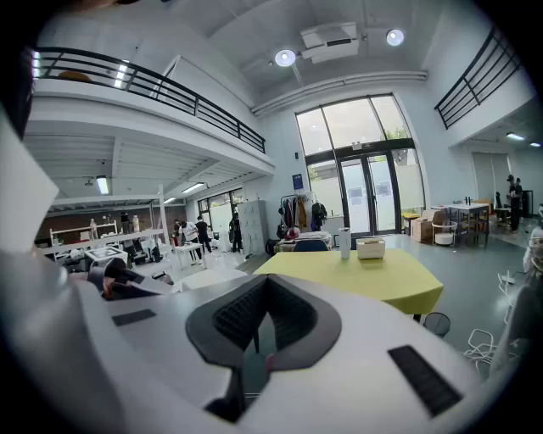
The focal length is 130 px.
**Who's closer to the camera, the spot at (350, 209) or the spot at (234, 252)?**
The spot at (350, 209)

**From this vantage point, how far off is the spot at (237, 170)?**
4.03m

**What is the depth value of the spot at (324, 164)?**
3.66m

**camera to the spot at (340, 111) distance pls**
3.21m

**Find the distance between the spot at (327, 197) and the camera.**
3.69m

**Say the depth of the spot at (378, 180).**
3.00m

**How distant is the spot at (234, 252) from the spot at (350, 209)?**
4.29m

